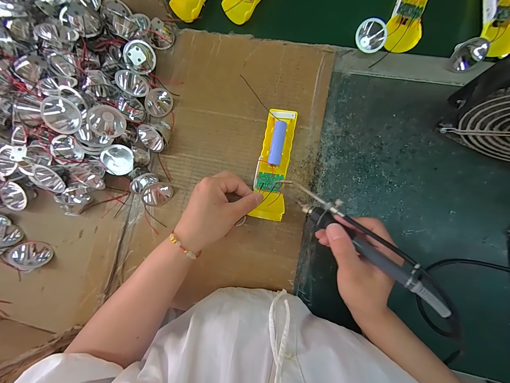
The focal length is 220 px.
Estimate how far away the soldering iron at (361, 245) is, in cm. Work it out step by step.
Opposite edges: (277, 180), (451, 312)
Physical size across the line of sight ≈ 23.7 cm
Apparent size = sqrt((451 - 277)^2 + (312 - 180)^2) = 218 px
Distance from the camera = focal length * physical size / apparent size = 220 * 23.7 / 218 = 23.9 cm
